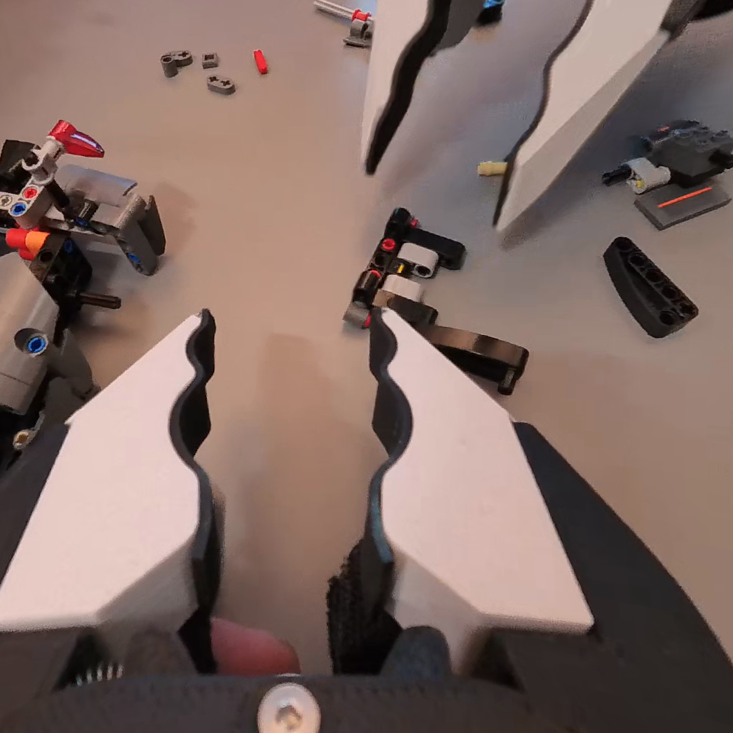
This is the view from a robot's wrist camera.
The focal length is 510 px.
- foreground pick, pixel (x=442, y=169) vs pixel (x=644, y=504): pixel (x=644, y=504)
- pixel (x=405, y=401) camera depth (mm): 100
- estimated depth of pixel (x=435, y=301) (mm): 201
